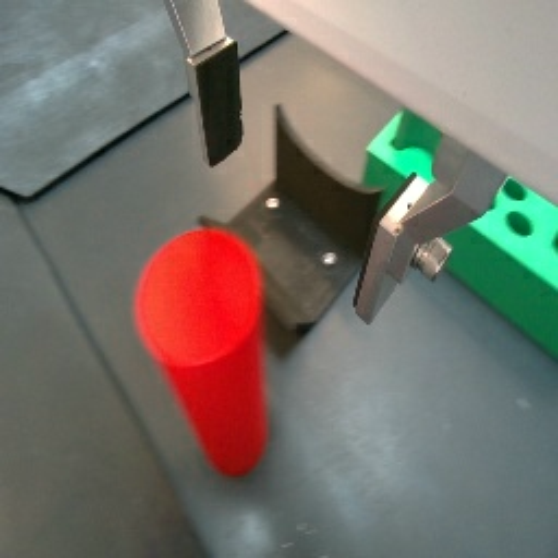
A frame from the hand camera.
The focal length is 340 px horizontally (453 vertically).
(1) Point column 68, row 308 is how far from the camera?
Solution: 0.30 m
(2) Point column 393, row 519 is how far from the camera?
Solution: 0.24 m
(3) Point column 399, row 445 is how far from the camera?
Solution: 0.26 m
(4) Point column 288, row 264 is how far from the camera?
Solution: 0.32 m
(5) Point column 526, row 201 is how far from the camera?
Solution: 0.30 m
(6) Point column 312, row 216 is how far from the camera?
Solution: 0.35 m
